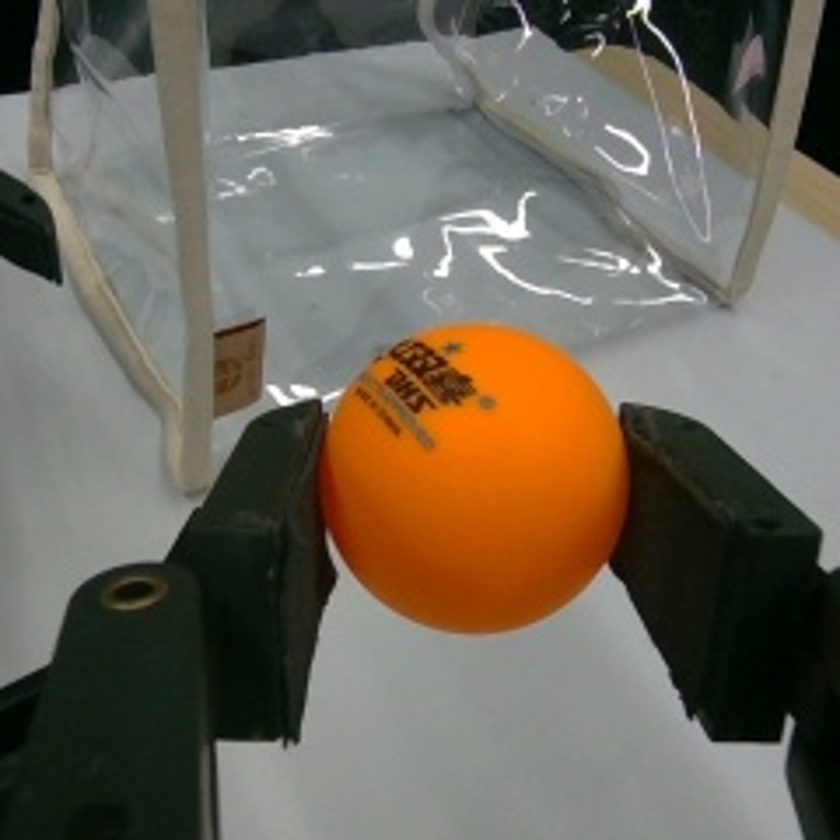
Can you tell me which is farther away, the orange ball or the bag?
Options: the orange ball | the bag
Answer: the bag
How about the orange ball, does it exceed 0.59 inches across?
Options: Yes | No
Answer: Yes
